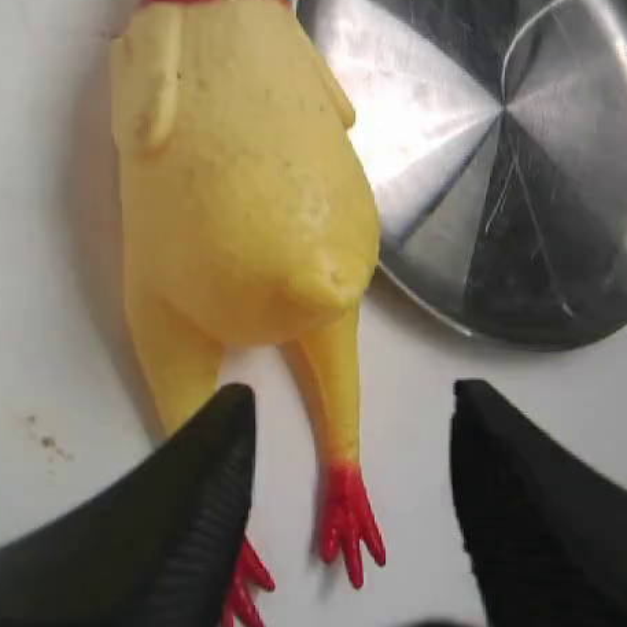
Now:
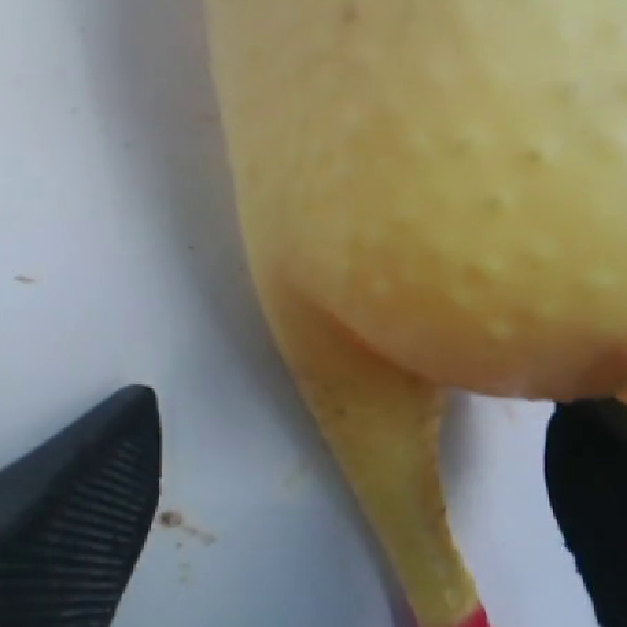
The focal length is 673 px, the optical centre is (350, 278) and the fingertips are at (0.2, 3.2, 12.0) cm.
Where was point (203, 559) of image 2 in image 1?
[65, 468]
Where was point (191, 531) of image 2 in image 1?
[59, 451]
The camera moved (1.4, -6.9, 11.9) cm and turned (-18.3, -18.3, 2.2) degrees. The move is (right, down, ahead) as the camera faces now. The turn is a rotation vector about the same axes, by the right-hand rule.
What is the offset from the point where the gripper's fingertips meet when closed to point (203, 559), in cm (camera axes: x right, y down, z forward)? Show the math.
Same point in image 1: (65, 468)
Lens distortion: small
With the camera's turn undone = (65, 468) rotated by (18.3, 18.3, -2.2) degrees = (305, 247)
Shift in y = 247 - 559 = -312 px
Pixels from centre = 247 - 278 = -31 px
Depth = (focal length * move down - pixels from centre * move ahead) / shift = (673 * (-6.9) - (-31) * 11.9) / (-312) = (-4643.7 - (-368.9)) / (-312) = -4274.8 / (-312) = 13.7 cm
Right of the camera = (x - centre x) * depth / focal length = (203 - 350) * 13.7 / 673 = -3.0 cm
Down from the camera = (y - centre y) * depth / focal length = (559 - 278) * 13.7 / 673 = 5.7 cm
Offset = (right, down, depth) - fingertips = (-3.0, 5.7, 13.7) - (0.2, 3.2, 12.0) = (-3.2, 2.5, 1.7) cm
Between the fingers? no
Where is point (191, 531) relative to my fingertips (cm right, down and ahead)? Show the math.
Same point in image 1: (59, 451)
Lens distortion: small
With the camera's turn undone = (59, 451) rotated by (18.3, 18.3, -2.2) degrees = (298, 232)
Shift in y = 232 - 531 = -299 px
Pixels from centre = 232 - 278 = -46 px
Depth = (focal length * move down - pixels from centre * move ahead) / shift = (673 * (-6.9) - (-46) * 11.9) / (-299) = (-4643.7 - (-547.4)) / (-299) = -4096.3 / (-299) = 13.7 cm
Right of the camera = (x - centre x) * depth / focal length = (191 - 350) * 13.7 / 673 = -3.2 cm
Down from the camera = (y - centre y) * depth / focal length = (531 - 278) * 13.7 / 673 = 5.2 cm
Offset = (right, down, depth) - fingertips = (-3.2, 5.2, 13.7) - (0.2, 3.2, 12.0) = (-3.4, 2.0, 1.7) cm
Between the fingers? no
